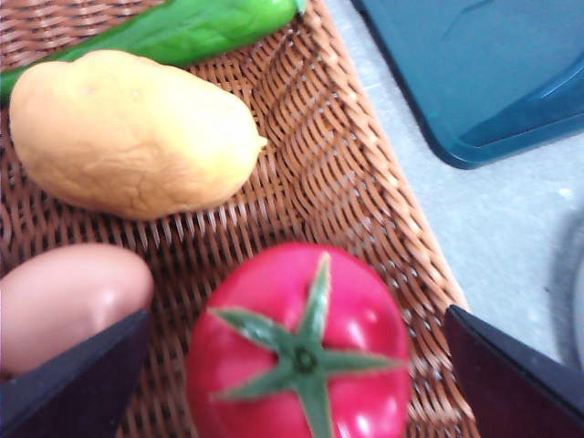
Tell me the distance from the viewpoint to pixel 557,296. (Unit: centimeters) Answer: The range from the camera to pixel 557,296 is 24.0 centimeters.
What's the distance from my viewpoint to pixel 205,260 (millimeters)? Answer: Relative to the camera, pixel 205,260 sits at a depth of 197 millimeters.
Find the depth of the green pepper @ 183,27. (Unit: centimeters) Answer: The green pepper @ 183,27 is at a depth of 18.6 centimeters.
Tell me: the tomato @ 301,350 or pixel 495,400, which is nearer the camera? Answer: Between the tomato @ 301,350 and pixel 495,400, the one that comes first in depth is pixel 495,400.
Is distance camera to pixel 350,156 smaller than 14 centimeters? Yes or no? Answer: No
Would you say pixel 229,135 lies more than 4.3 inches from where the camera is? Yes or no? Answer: Yes
